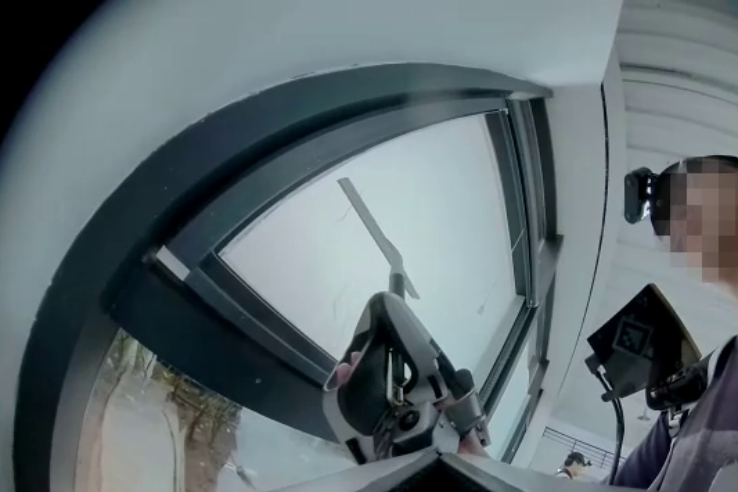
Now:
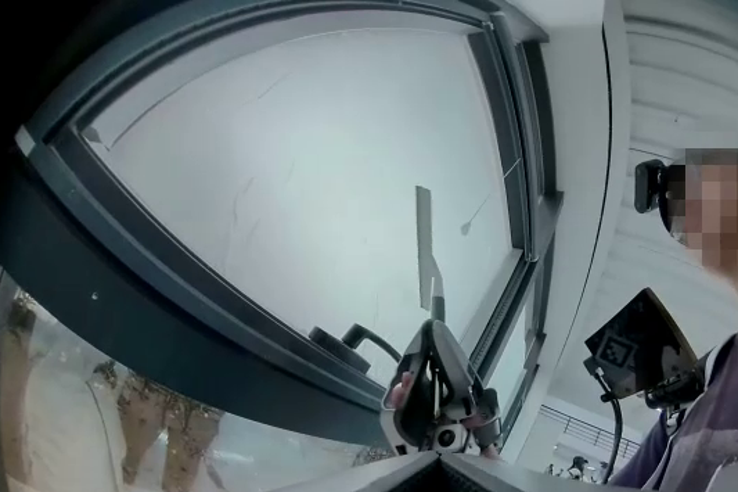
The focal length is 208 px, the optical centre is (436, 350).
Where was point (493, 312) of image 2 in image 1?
[499, 353]
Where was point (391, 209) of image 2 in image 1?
[428, 292]
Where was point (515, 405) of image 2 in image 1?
[520, 428]
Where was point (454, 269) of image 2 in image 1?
[469, 323]
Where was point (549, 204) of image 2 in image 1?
[549, 248]
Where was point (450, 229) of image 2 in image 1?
[467, 294]
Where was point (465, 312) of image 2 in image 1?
[476, 354]
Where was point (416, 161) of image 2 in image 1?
[445, 249]
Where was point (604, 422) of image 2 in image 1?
[605, 442]
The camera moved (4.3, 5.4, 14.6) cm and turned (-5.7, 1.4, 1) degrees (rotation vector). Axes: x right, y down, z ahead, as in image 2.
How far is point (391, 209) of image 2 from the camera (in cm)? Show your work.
Same point in image 1: (428, 292)
Lens distortion: too large to triangulate
Depth by eye ≈ 30.3 cm
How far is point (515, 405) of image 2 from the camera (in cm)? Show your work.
Same point in image 1: (520, 428)
Lens distortion: small
Without the rotation = (520, 428) rotated by (5.7, -1.4, -1) degrees = (513, 403)
Disparity in x = 513 - 515 = -2 px, too small to triangulate
Depth by eye ≈ 210.8 cm
